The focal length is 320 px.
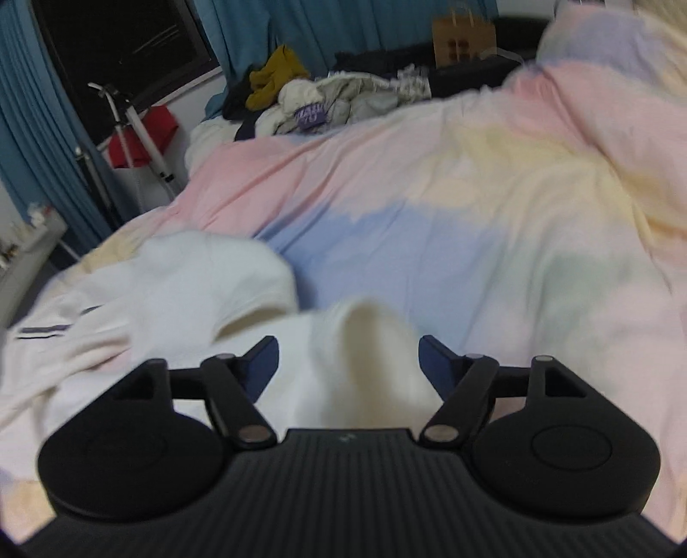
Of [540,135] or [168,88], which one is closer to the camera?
[540,135]

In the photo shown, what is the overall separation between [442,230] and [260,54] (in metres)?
1.44

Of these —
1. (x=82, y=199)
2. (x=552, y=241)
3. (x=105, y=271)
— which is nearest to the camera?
(x=552, y=241)

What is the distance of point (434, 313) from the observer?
28.2cm

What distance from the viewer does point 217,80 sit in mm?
1356

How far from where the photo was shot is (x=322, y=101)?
1.01 metres

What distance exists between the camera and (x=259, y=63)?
123.6 centimetres

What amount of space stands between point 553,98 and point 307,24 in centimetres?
131.0

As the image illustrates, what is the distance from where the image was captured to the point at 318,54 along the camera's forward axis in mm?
1302

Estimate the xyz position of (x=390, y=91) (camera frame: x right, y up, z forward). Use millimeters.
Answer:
(149, 696, 1047)

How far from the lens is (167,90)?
1.39 m

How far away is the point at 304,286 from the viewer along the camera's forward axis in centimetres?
35.0

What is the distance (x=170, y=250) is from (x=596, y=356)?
1.562 feet

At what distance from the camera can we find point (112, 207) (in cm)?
123.3

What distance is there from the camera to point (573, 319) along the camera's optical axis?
8.81 inches

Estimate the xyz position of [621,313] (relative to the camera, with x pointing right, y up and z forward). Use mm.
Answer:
(244, -34, 207)

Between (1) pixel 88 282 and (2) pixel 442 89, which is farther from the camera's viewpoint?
(2) pixel 442 89

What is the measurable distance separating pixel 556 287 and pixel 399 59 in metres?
1.46

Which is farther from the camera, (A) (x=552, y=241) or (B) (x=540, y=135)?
(B) (x=540, y=135)

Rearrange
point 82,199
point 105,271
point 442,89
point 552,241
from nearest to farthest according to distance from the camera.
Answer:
point 552,241 < point 105,271 < point 442,89 < point 82,199

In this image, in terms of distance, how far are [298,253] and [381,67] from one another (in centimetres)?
121.2

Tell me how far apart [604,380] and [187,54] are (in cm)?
211.3

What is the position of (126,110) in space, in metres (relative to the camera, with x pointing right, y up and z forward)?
(-1.084, 0.807, 1.097)
